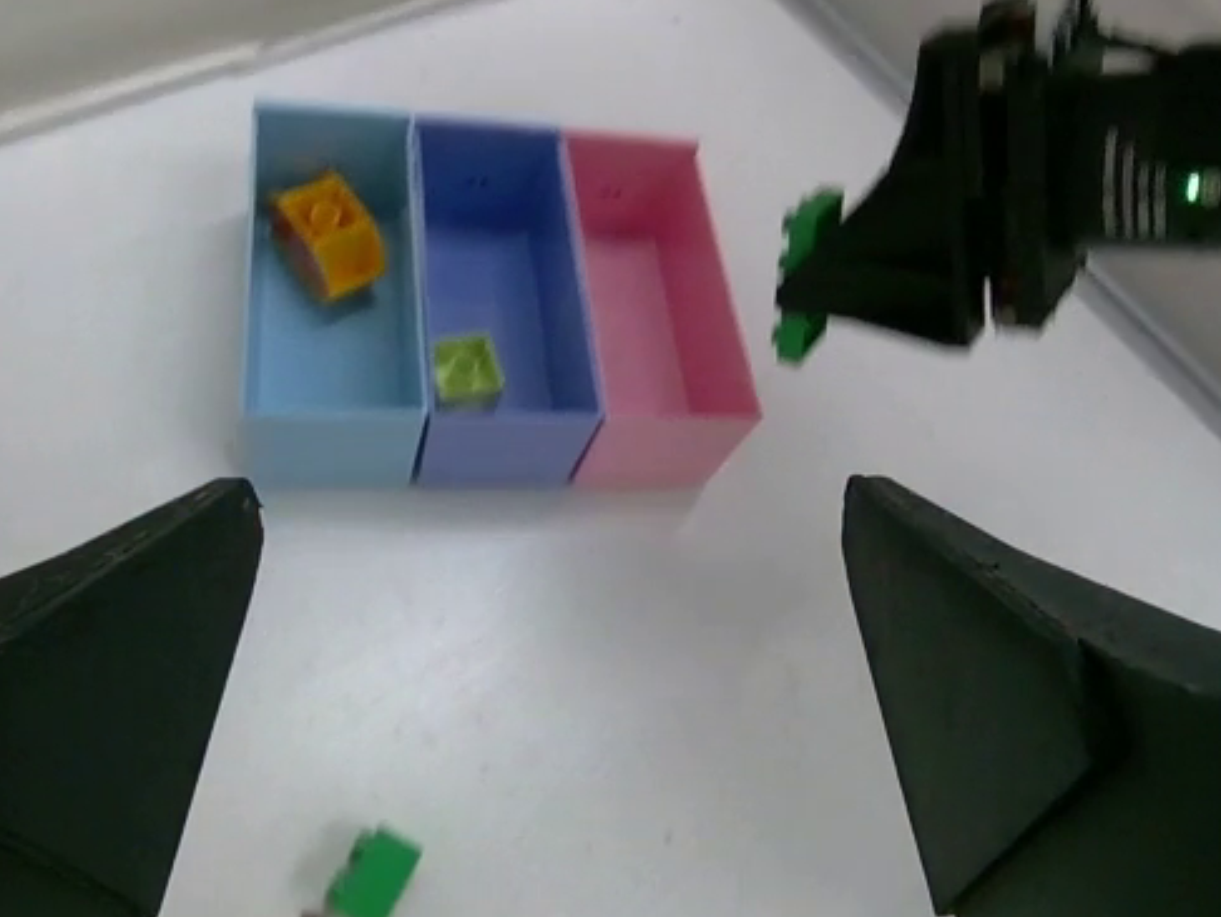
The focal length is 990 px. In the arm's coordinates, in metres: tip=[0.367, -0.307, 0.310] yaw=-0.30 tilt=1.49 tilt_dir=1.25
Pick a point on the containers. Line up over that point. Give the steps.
Containers: at (503, 448)
Spot straight below the gripper: (392, 837)
Gap right in the image: about 0.030 m
Gap up in the image: about 0.151 m
Image right, in the arm's axes = (cos(yaw), sin(yaw)) = (cos(-0.30), sin(-0.30)) = (0.955, -0.296)
Image up, in the arm's axes = (-sin(yaw), cos(yaw)) = (0.296, 0.955)
Move = gap right * image right + gap up * image up = 0.030 * (0.955, -0.296) + 0.151 * (0.296, 0.955) = (0.073, 0.135) m
Target = tip + move = (0.367, -0.307) + (0.073, 0.135) = (0.440, -0.172) m
Length of the move = sqrt(0.073^2 + 0.135^2) = 0.153 m
Lined up already (within 0.02 m)? 0.153 >= 0.02, so no
